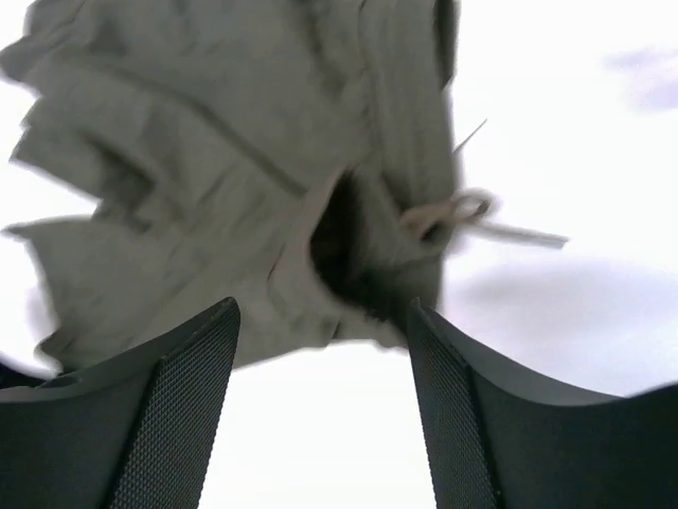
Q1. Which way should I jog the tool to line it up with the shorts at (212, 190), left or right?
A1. left

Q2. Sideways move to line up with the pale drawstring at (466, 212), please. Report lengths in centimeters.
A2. right: 9.1 cm

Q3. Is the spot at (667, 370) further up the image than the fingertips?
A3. no

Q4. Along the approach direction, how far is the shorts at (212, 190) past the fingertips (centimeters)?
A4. 18.9 cm

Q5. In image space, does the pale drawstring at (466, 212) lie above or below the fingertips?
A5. above

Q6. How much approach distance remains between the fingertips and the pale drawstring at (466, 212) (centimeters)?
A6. 11.9 cm

